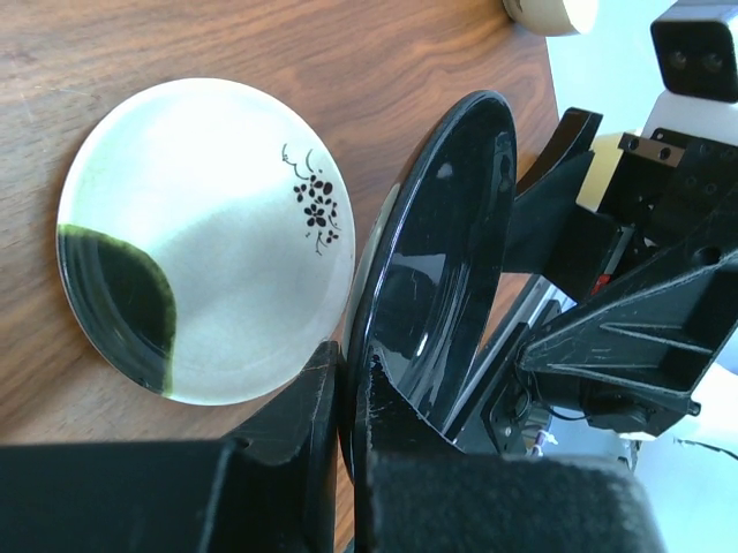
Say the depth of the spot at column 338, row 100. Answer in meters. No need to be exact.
approximately 0.28 m
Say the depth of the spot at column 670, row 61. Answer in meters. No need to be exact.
approximately 0.22 m
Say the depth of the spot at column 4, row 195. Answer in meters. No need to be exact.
approximately 0.16 m
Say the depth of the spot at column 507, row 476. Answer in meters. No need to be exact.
approximately 0.03 m
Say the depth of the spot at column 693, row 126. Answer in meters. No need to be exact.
approximately 0.22 m
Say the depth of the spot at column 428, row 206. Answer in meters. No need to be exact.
approximately 0.17 m
